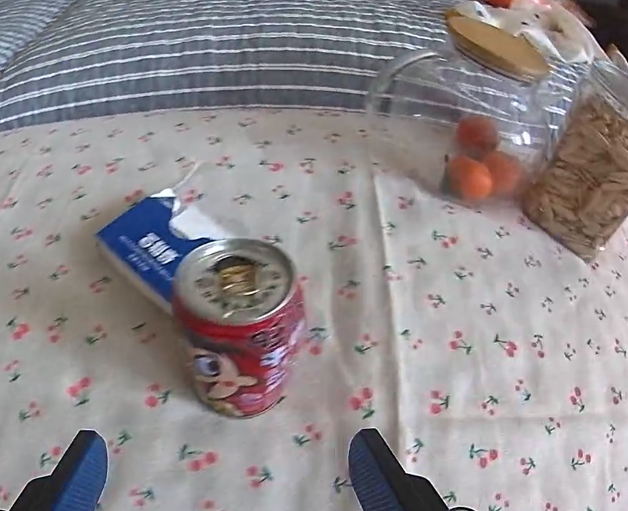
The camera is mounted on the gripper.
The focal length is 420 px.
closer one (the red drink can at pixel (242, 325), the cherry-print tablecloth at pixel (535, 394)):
red drink can
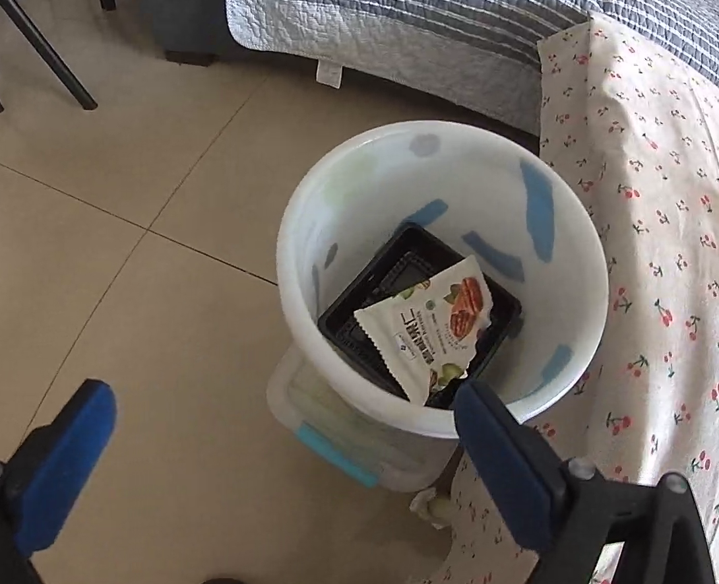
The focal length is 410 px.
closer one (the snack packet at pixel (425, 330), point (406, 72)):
snack packet at pixel (425, 330)
